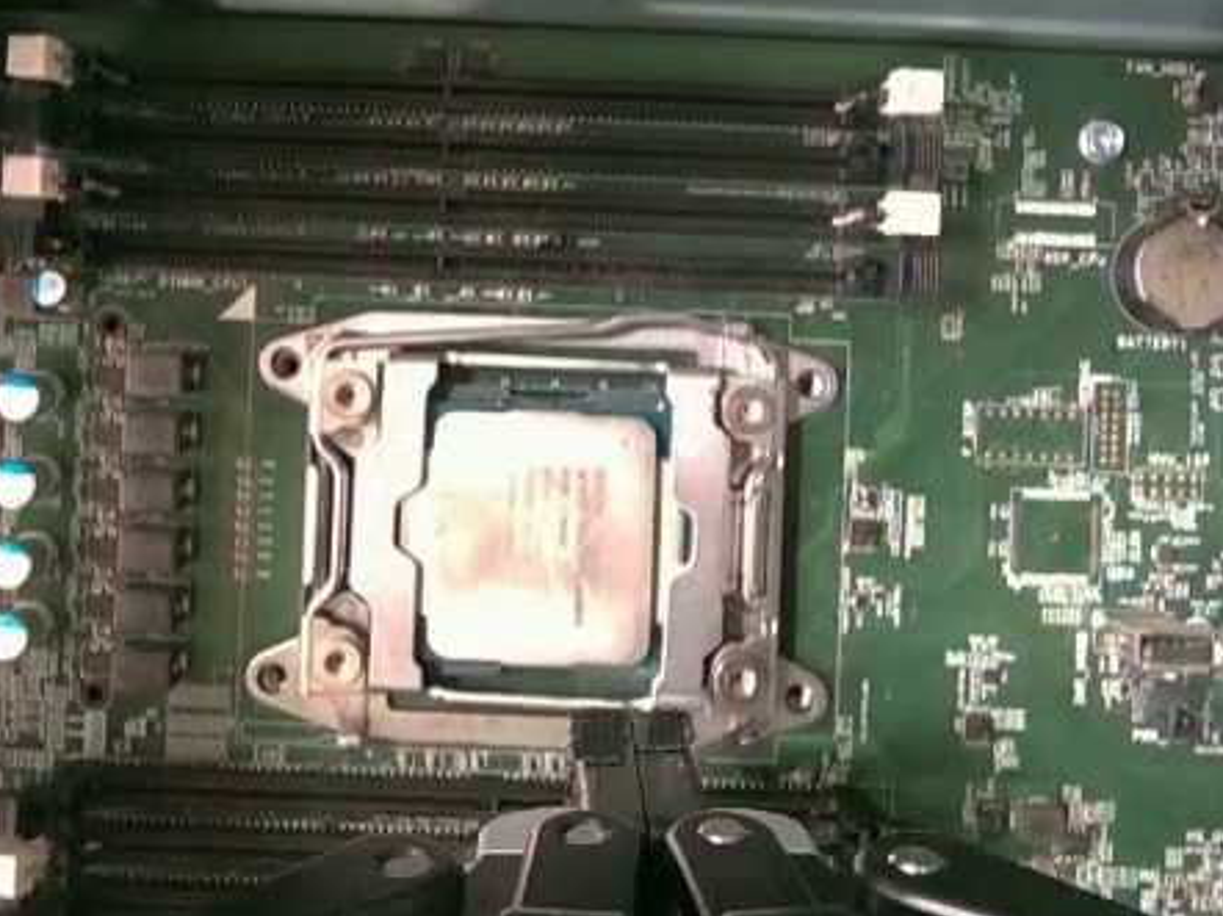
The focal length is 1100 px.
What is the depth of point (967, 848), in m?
0.107
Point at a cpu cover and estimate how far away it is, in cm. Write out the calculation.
Position in the image: (709, 532)
Endpoints: (307, 519), (779, 539)
Size in pixels = √((779 - 307)² + (539 - 519)²) = 472 px
Real size ≈ 8.3 cm
Depth = focal length · real size / size in pixels = 1100 · 8.3 / 472 = 19.3 cm
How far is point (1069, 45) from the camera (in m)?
0.200
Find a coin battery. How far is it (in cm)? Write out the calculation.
Position in the image: (1188, 261)
Endpoints: (1145, 220), (1217, 328)
Size in pixels = √((1217 - 1145)² + (328 - 220)²) = 130 px
Real size ≈ 2.3 cm
Depth = focal length · real size / size in pixels = 1100 · 2.3 / 130 = 19.5 cm
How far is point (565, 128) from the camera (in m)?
0.198
